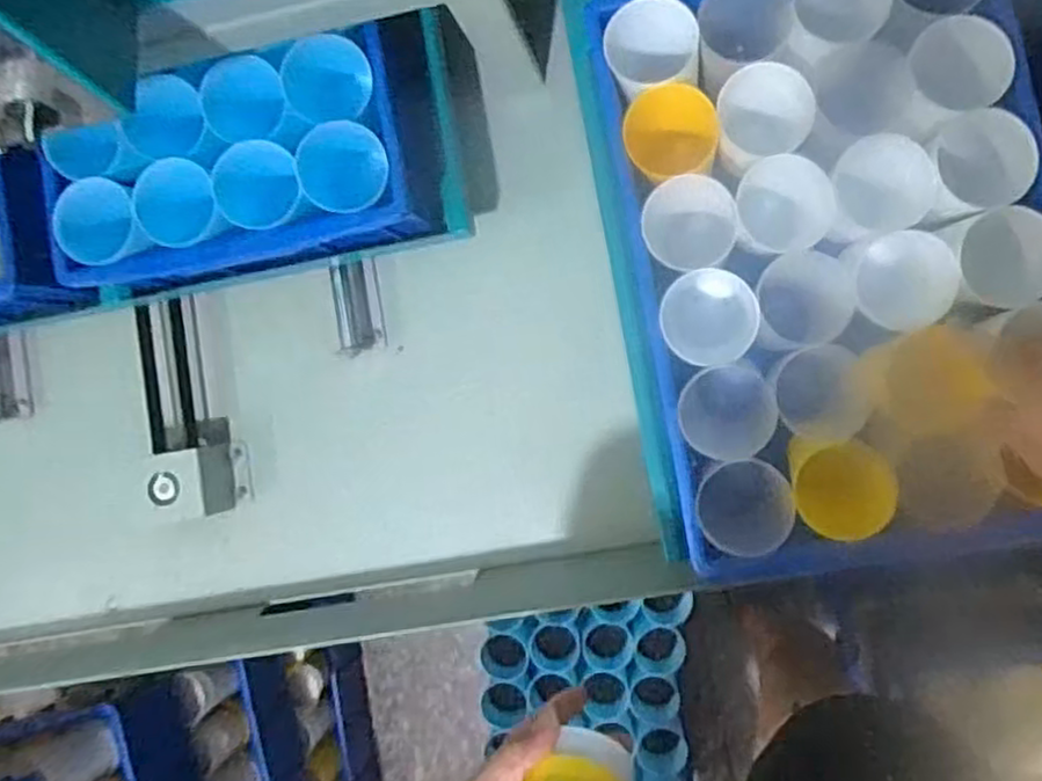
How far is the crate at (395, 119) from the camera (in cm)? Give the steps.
Opposite edges: (54, 252), (464, 170)
Real size ~ 33.5 cm
Size in the image = sqrt((464 - 54)**2 + (252 - 170)**2) = 418 px
Focal length ~ 800 px
Distance = focal length * real size / size in the image = 800 * 33.5 / 418 = 64.1 cm
